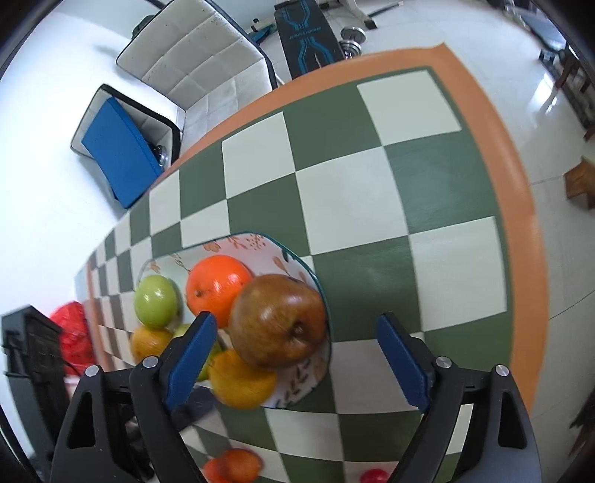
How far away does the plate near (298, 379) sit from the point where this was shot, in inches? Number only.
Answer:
6.8
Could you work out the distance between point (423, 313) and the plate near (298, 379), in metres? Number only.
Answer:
0.114
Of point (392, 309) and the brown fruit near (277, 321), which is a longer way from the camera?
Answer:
point (392, 309)
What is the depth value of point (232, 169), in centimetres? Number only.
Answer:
22.8
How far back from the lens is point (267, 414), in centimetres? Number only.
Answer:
20.5
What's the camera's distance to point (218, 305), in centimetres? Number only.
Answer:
16.3
